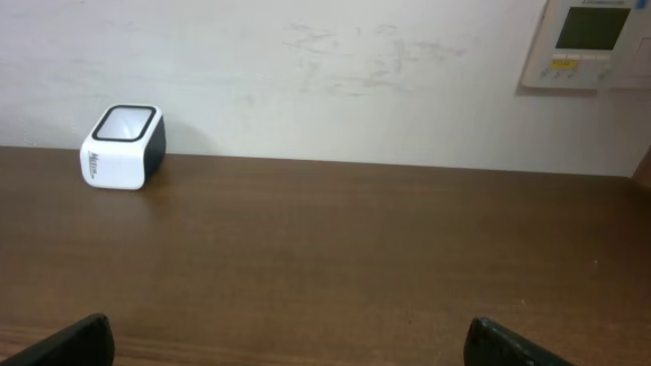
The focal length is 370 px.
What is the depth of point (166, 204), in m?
0.487
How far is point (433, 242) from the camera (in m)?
0.434
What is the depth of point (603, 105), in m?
0.571
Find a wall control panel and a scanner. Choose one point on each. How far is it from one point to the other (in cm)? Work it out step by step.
Wall control panel: at (589, 39), depth ≈ 52.3 cm
Scanner: at (122, 146), depth ≈ 49.4 cm
Gap in the image plane ≈ 68.0 cm
Depth gap = 52.3 - 49.4 = 2.9 cm
Distance = sqrt(gap in the image plane^2 + depth gap^2) = sqrt(68.0^2 + 2.9^2) = 68.1 cm
